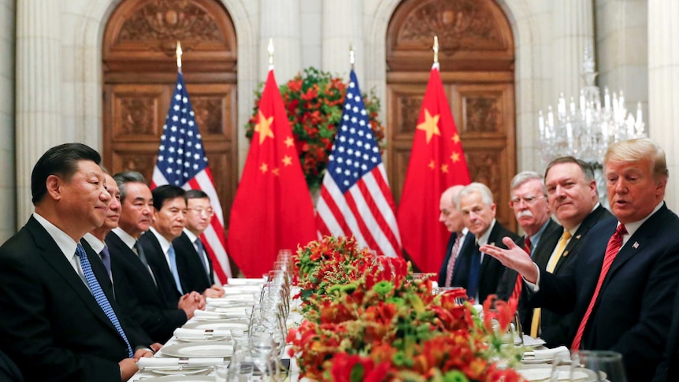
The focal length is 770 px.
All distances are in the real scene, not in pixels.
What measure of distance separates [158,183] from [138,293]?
11.0 feet

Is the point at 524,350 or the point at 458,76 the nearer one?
the point at 524,350

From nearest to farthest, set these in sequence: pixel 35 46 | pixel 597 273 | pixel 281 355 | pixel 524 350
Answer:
1. pixel 524 350
2. pixel 281 355
3. pixel 597 273
4. pixel 35 46

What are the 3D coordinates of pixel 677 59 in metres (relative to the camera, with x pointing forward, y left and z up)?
(6.13, -2.68, 1.04)

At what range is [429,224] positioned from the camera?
7.77m

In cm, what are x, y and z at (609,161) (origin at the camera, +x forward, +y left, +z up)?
(312, -109, 12)

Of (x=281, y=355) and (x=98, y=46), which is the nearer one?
(x=281, y=355)

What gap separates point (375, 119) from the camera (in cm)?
819

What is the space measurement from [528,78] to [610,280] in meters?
6.01

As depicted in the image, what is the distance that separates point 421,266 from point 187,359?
5.11 metres

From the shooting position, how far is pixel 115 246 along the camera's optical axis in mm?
4387

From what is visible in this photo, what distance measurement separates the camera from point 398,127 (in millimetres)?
8797

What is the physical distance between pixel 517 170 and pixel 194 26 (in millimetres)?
4004

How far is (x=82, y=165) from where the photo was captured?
3018 millimetres

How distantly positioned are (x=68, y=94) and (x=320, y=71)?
2741mm

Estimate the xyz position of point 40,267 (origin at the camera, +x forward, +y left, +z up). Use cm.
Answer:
(277, 107, -27)

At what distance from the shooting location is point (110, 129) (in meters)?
8.66

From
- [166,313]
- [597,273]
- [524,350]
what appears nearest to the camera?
[524,350]

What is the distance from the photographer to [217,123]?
865 cm

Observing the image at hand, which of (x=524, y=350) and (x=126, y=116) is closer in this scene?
(x=524, y=350)

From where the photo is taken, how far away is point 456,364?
130 cm

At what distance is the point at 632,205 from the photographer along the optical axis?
3012 millimetres

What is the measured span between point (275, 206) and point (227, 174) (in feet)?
3.84
